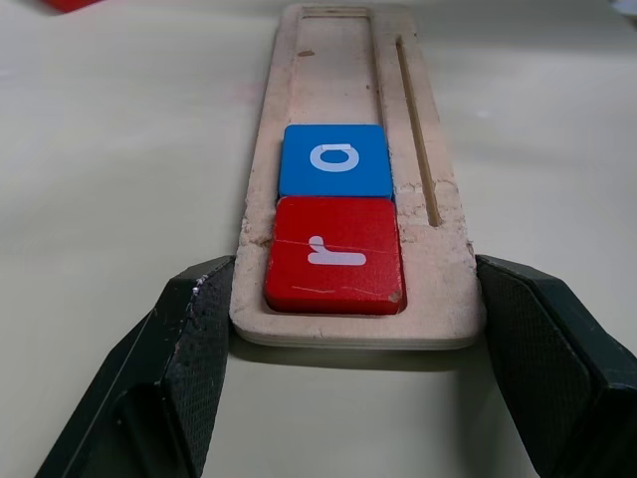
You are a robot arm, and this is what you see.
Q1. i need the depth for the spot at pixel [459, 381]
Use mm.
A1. Around 93 millimeters

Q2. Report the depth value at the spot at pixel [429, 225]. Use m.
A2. Around 0.107 meters

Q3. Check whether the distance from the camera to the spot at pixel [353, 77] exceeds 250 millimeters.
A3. No

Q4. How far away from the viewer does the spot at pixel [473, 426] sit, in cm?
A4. Around 8.7 centimeters

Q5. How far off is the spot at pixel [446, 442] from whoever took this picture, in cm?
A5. Around 8.5 centimeters

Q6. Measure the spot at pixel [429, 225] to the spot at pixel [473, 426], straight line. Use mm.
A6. Around 50 millimeters

